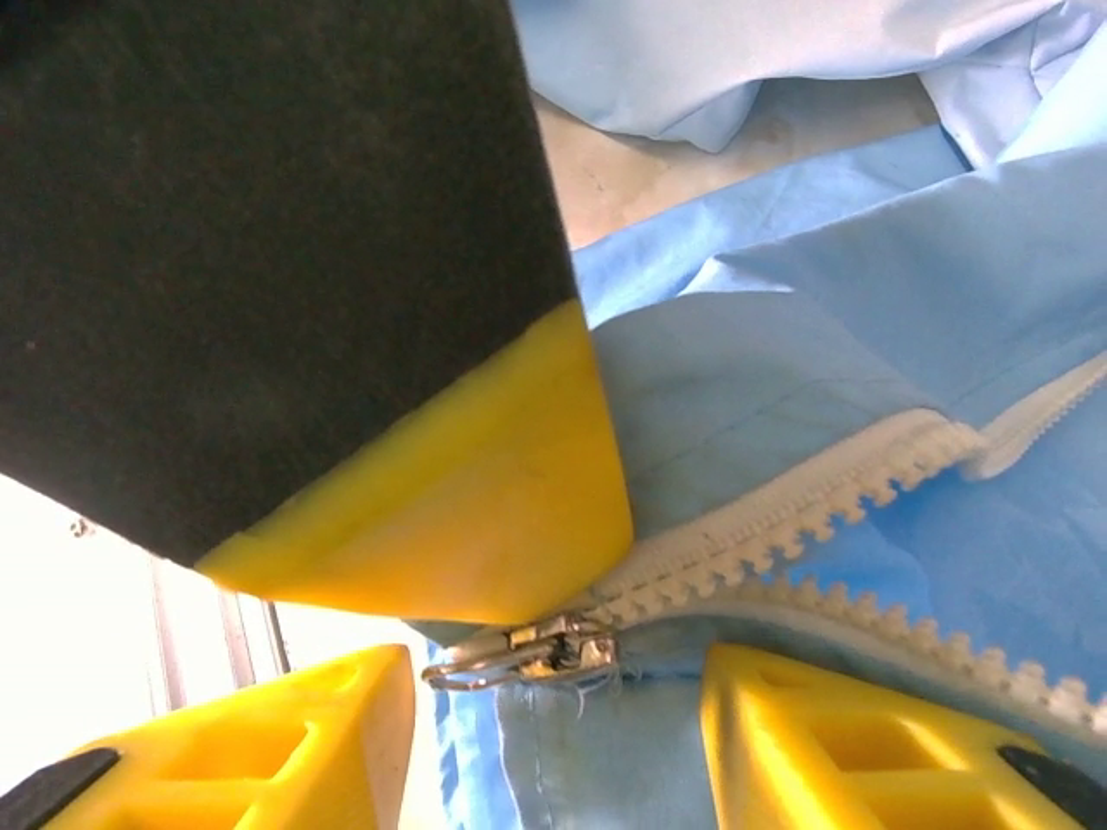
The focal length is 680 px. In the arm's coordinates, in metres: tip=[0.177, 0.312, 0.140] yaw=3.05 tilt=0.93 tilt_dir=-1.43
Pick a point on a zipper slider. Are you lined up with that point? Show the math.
Zipper slider: pixel (519, 654)
Spot straight below the gripper: (558, 679)
Error right in the picture: about 0.000 m
Error up in the picture: about 0.002 m
Picture right, in the arm's axes = (cos(yaw), sin(yaw)) = (cos(3.05), sin(3.05)) = (-0.996, 0.091)
Picture up, in the arm's axes = (-sin(yaw), cos(yaw)) = (-0.091, -0.996)
Move = error right * picture right + error up * picture up = 0.000 * (-0.996, 0.091) + 0.002 * (-0.091, -0.996) = (0.000, -0.002) m
Target = tip + move = (0.177, 0.312) + (0.000, -0.002) = (0.177, 0.310) m
Distance to move = sqrt(0.000^2 + (-0.002)^2) = 0.002 m
Lined up (within 0.02 m)? 0.002 < 0.02, so yes
